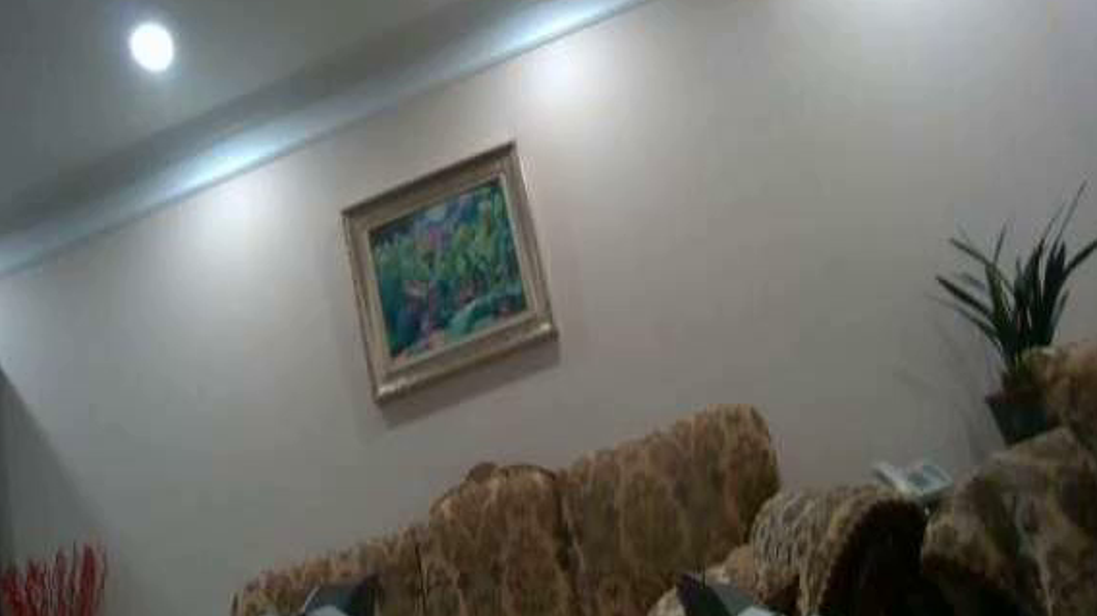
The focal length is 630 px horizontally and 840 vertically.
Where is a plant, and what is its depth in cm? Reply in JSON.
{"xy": [1016, 306], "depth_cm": 222.8}
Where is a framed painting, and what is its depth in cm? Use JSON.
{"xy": [449, 284], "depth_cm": 274.8}
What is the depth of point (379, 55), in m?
2.849
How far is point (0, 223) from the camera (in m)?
2.949
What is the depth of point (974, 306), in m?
2.295
